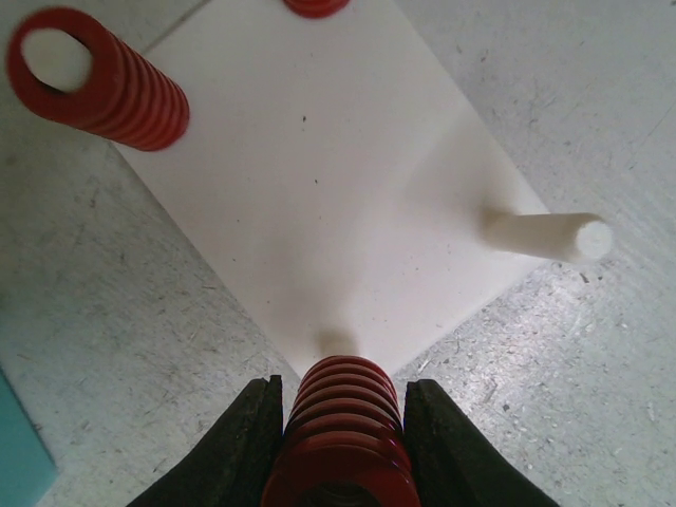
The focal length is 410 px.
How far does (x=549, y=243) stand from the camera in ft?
0.389

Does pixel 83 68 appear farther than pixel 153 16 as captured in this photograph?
No

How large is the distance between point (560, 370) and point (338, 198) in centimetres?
12.5

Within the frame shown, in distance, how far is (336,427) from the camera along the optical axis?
0.082 metres

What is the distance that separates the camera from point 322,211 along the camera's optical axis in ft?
0.544

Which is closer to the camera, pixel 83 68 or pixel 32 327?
pixel 83 68

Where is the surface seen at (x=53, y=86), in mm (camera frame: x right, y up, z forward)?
(-75, 45, 105)

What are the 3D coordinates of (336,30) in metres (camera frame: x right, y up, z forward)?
(-0.003, 0.089, 0.160)

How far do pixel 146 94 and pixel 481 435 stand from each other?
0.426ft

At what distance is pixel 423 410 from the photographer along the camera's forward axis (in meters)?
0.076

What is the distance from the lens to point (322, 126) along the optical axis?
6.32 inches

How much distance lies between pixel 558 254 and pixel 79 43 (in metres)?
0.139

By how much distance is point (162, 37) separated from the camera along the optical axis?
16.2 centimetres

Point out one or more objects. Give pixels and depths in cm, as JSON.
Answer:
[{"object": "large spring", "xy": [340, 438], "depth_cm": 7.8}, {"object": "bare peg", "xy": [544, 235], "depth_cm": 12.3}, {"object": "white base plate", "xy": [338, 190], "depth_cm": 16.5}]

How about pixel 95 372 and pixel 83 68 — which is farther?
pixel 95 372

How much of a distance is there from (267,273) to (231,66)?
0.269 feet

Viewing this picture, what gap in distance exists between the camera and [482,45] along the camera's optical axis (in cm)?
16.9

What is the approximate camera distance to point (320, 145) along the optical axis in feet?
0.529
